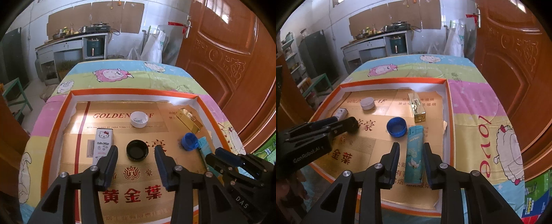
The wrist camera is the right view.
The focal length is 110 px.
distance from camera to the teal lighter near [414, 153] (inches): 5.0
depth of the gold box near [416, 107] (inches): 6.6
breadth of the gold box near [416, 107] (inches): 0.8
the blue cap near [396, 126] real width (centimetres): 3.0
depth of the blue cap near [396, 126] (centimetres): 16.2
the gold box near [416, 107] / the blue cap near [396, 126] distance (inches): 1.7
